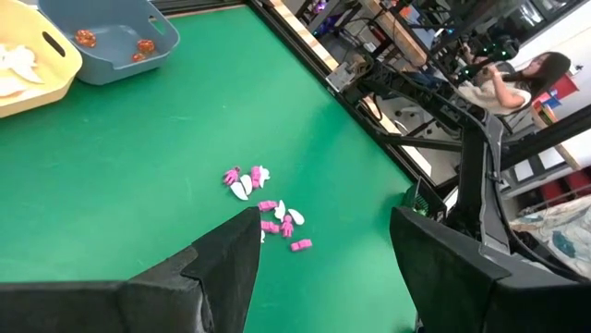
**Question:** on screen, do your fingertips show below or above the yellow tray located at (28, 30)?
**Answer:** below

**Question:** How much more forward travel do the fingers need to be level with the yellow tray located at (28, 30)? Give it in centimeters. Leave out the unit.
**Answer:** 24.9

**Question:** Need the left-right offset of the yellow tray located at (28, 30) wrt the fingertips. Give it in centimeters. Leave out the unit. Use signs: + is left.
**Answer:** 29.9

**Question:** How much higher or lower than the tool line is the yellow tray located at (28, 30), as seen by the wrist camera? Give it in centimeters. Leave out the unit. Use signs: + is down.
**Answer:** -8.5

